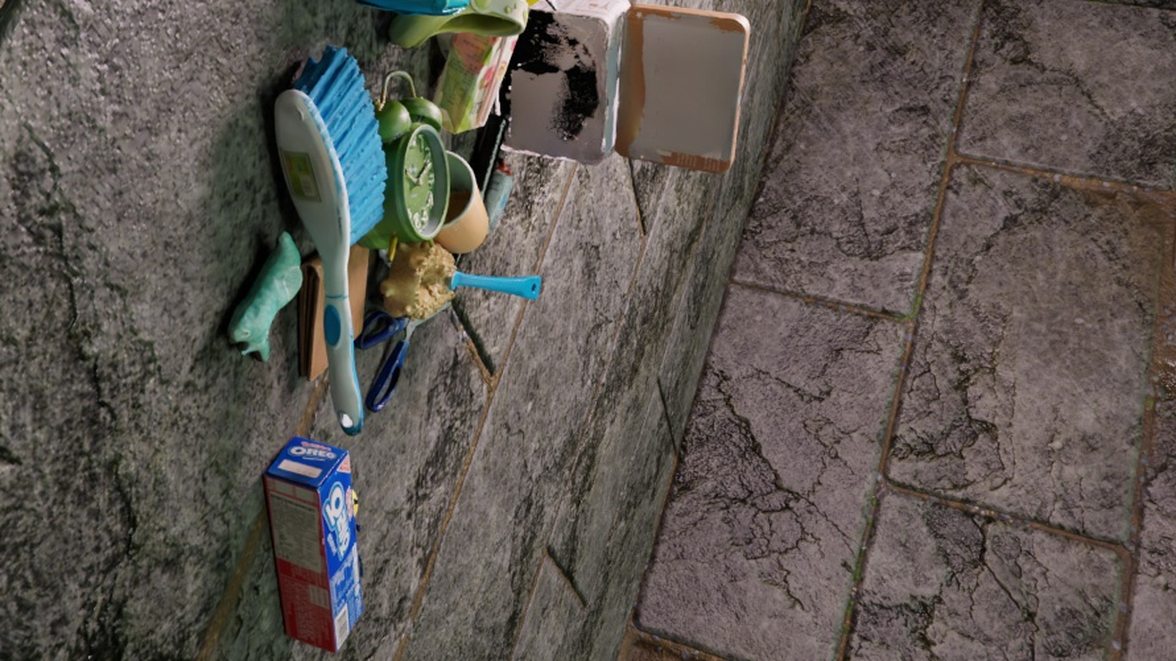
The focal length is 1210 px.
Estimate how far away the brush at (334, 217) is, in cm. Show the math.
Edge pixels: (287, 90), (361, 431)
Real size across the line of sight ≈ 27.8 cm
Size in pixels = √((361 - 287)² + (431 - 90)²) = 349 px
Distance from the camera = focal length × real size / size in pixels = 1210 × 27.8 / 349 = 96.4 cm
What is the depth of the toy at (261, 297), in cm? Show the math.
Edge pixels: (293, 240), (242, 353)
Real size across the line of sight ≈ 9.5 cm
Size in pixels = √((293 - 242)² + (353 - 240)²) = 124 px
Distance from the camera = focal length × real size / size in pixels = 1210 × 9.5 / 124 = 92.7 cm
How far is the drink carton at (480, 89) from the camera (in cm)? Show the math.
Edge pixels: (463, 32), (463, 133)
Real size across the line of sight ≈ 9.6 cm
Size in pixels = 133 - 32 = 101 px
Distance from the camera = focal length × real size / size in pixels = 1210 × 9.6 / 101 = 115.0 cm
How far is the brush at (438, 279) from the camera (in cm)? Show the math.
Edge pixels: (392, 250), (538, 297)
Real size across the line of sight ≈ 15.3 cm
Size in pixels = √((538 - 392)² + (297 - 250)²) = 153 px
Distance from the camera = focal length × real size / size in pixels = 1210 × 15.3 / 153 = 121.0 cm
